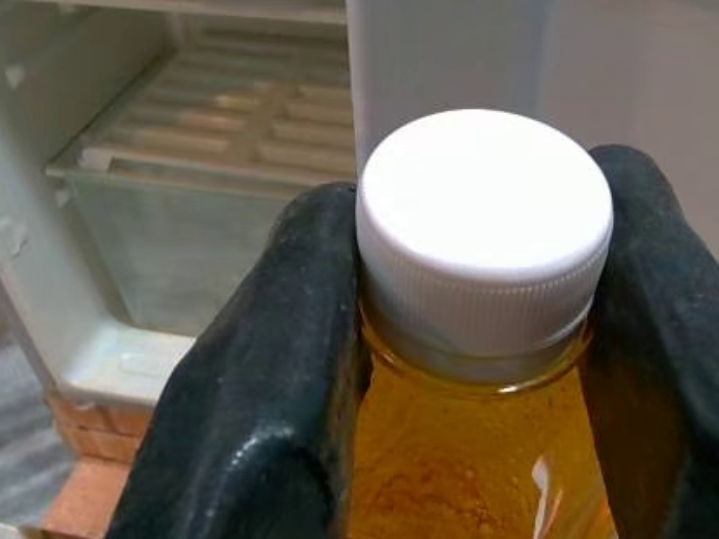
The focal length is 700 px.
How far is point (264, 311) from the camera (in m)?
0.07
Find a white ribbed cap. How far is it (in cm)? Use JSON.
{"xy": [484, 210], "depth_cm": 7.3}
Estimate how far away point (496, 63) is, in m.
0.26
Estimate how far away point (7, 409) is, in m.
0.99
